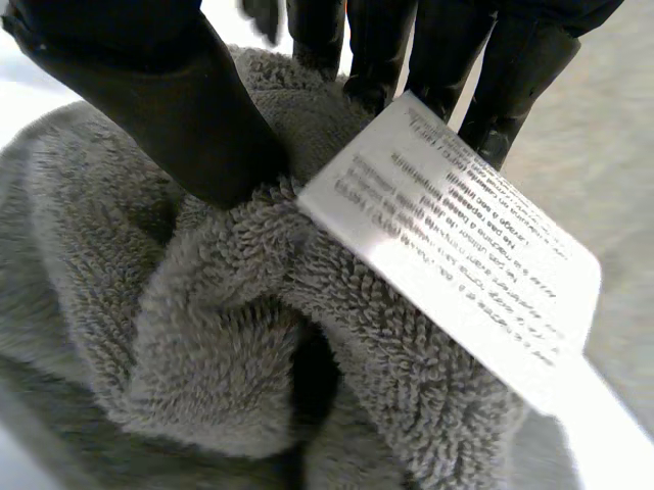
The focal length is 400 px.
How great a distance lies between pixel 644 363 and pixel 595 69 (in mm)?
422

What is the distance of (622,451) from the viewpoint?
430 mm

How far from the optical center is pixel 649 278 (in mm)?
530

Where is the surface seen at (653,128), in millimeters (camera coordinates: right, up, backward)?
(446, 154, -539)

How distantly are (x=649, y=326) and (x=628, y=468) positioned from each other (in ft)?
0.664

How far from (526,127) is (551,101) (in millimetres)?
49

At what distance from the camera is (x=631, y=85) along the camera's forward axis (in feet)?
1.836

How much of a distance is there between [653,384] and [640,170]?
28.4cm

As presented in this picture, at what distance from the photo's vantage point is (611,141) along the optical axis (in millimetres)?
570

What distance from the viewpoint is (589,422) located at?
1.391ft

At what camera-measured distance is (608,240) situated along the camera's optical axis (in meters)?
0.564

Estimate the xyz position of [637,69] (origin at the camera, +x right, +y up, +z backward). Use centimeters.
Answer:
(43.7, 24.0, -55.6)

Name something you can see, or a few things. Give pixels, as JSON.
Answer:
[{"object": "white label", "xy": [460, 255]}]

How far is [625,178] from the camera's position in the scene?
0.555 m

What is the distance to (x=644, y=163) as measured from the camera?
54.2cm
